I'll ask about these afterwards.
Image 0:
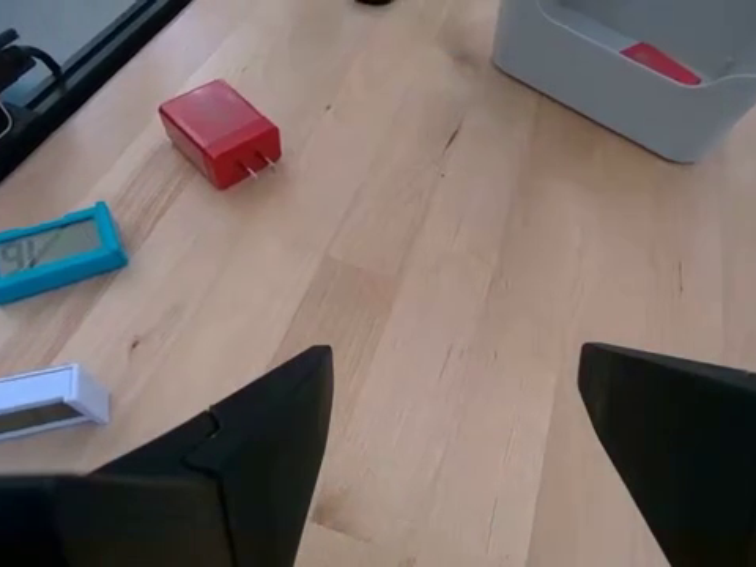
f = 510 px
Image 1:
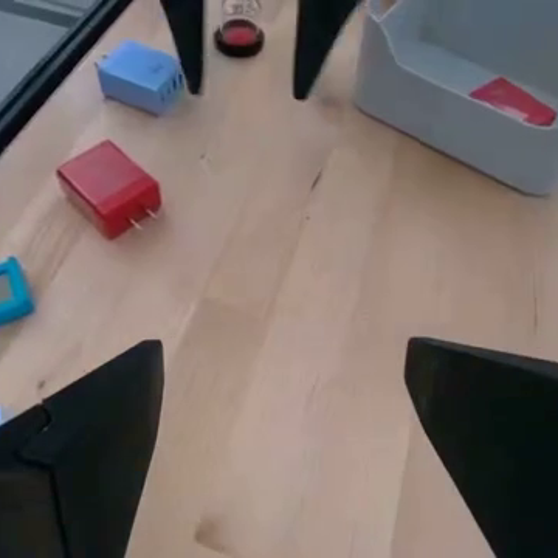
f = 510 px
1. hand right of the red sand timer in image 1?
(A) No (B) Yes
(B) Yes
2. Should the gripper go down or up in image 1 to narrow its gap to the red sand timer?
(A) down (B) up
(B) up
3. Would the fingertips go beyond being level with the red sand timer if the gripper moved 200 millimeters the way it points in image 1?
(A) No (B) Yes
(A) No
